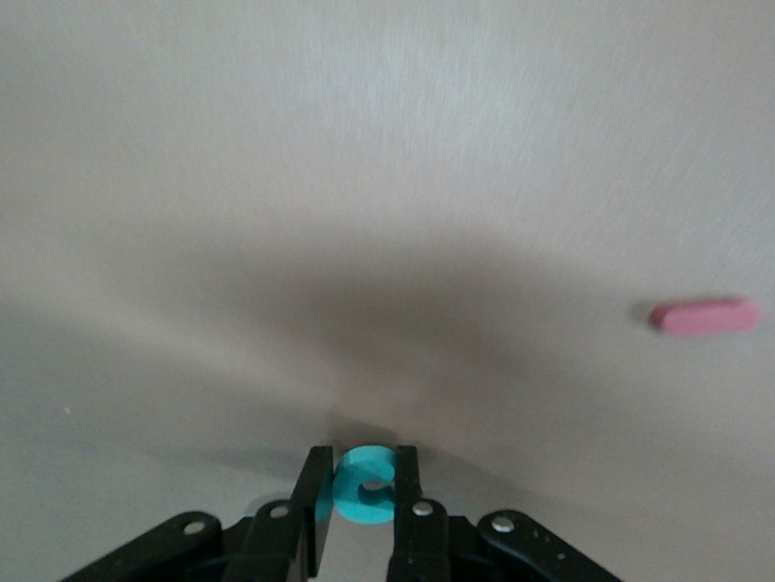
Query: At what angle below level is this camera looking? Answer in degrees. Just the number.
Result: 78
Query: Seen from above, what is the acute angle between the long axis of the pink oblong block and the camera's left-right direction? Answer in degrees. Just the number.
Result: 4
